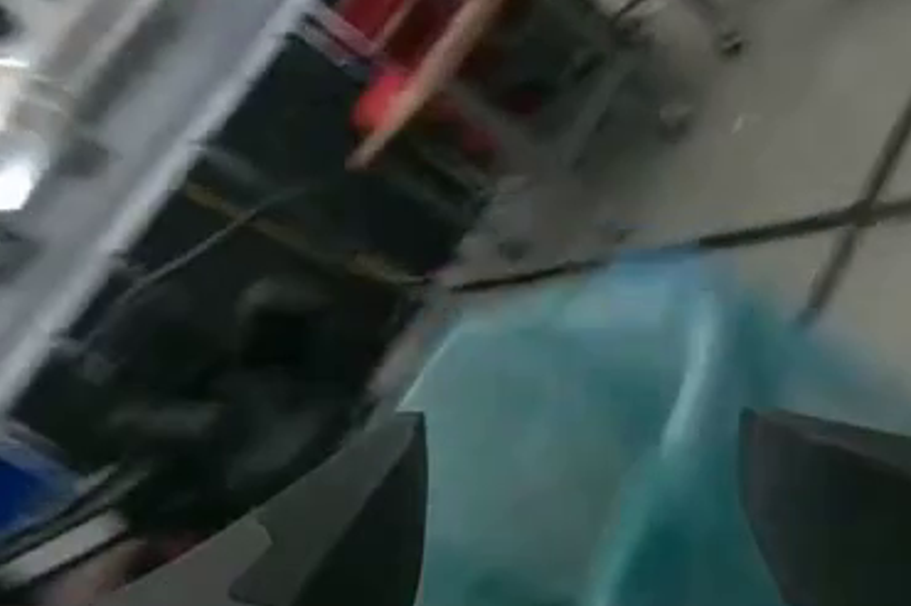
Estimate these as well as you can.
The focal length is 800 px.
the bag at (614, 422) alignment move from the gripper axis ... right by 31 mm, then down by 96 mm
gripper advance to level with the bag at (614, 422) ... 177 mm
